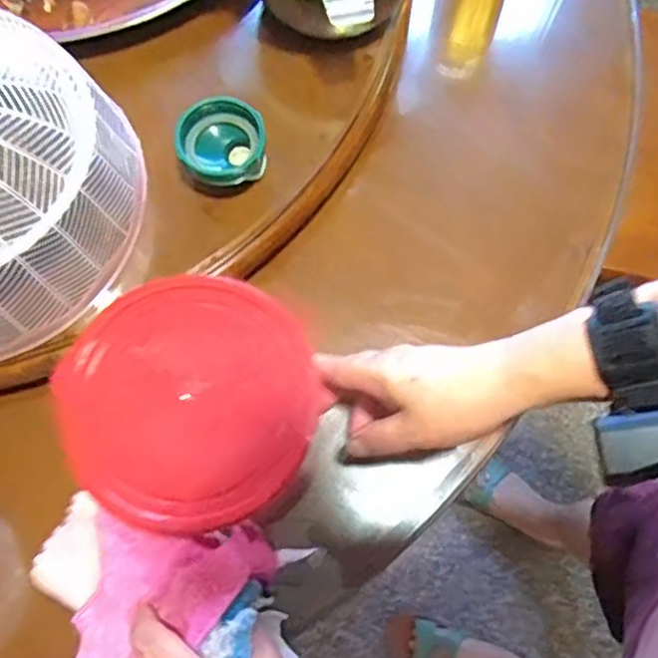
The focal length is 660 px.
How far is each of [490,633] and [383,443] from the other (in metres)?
0.91

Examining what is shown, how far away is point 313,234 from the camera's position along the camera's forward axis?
1.715 ft

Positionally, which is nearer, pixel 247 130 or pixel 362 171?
pixel 247 130

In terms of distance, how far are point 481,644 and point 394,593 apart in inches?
6.35

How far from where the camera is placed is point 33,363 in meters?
0.47

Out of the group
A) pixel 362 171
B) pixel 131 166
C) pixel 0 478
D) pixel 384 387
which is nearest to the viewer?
pixel 384 387

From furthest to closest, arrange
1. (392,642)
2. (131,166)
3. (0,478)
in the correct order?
(392,642), (0,478), (131,166)

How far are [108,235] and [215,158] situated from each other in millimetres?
95

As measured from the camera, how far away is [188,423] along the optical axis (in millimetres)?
398

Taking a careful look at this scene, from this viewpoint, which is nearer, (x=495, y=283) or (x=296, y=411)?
(x=296, y=411)

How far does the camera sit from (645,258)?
34.82 inches

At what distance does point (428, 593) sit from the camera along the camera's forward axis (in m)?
1.16

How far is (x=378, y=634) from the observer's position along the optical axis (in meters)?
1.15

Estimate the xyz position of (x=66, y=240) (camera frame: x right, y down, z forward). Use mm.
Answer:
(-165, -56, 419)

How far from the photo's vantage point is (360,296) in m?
0.51

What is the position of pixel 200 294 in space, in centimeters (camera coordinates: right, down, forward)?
(-8.0, -2.2, 41.7)

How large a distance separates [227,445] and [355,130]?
10.65 inches

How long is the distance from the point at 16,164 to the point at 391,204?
27.7 centimetres

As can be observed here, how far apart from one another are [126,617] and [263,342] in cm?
18.9

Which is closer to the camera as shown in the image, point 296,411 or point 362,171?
point 296,411

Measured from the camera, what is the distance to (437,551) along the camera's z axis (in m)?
1.18

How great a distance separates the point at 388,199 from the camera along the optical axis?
0.54 meters

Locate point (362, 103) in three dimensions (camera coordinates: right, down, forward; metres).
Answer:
(0.027, -0.182, 0.535)
